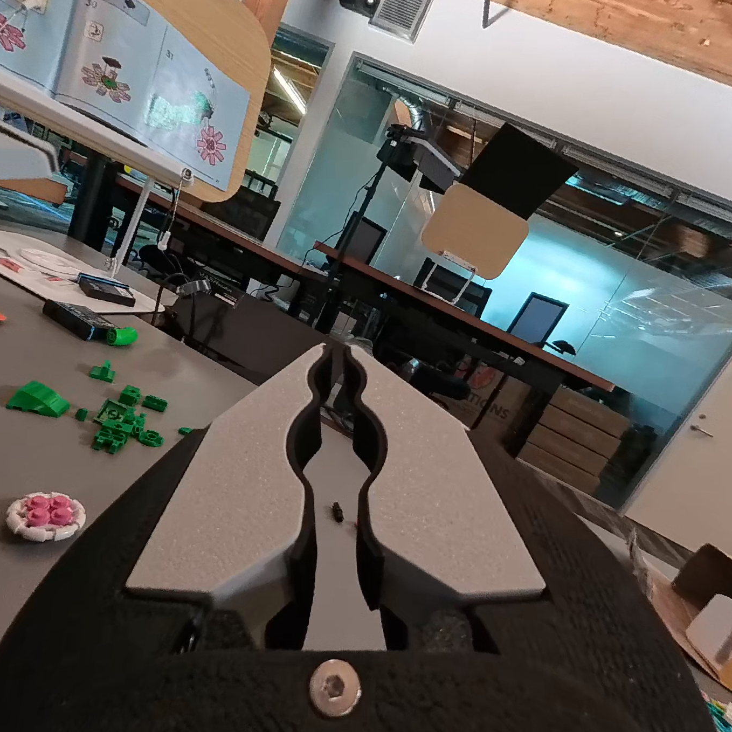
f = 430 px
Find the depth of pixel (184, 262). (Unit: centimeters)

244.5

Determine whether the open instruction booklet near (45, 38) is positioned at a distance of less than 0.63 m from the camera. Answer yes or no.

yes

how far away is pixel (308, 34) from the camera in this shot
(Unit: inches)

148.5

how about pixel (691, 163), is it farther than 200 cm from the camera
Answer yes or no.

yes

